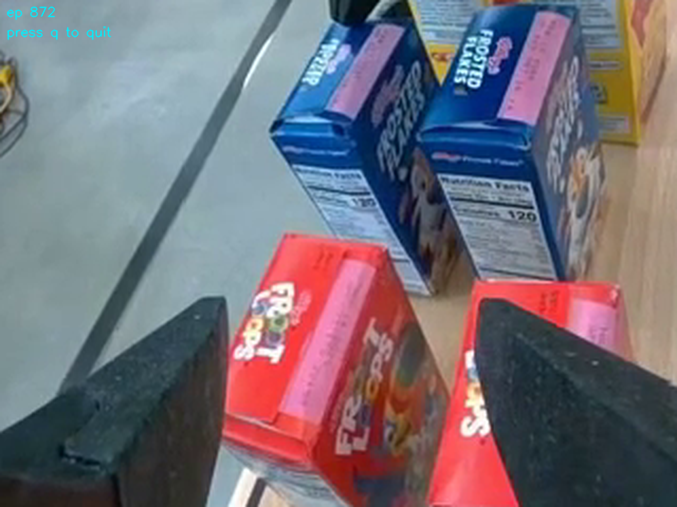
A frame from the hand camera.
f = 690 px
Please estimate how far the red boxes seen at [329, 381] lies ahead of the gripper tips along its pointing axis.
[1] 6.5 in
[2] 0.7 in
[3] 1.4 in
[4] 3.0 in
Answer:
4
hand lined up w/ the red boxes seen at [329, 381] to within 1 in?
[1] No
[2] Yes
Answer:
1
